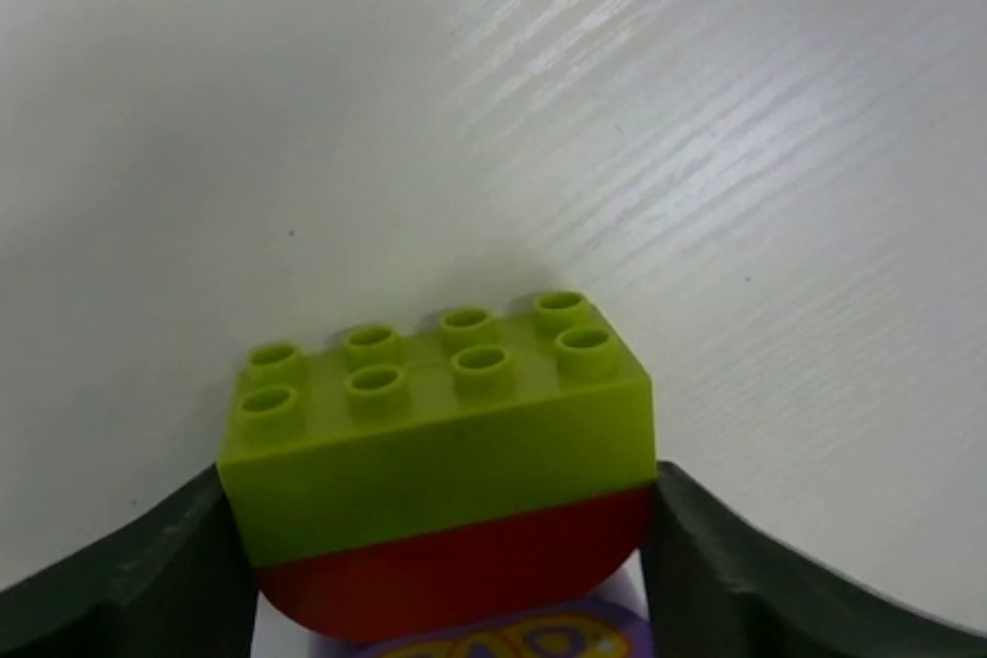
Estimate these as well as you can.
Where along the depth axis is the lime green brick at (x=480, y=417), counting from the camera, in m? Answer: 0.12 m.
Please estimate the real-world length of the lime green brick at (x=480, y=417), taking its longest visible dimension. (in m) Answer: 0.06 m.
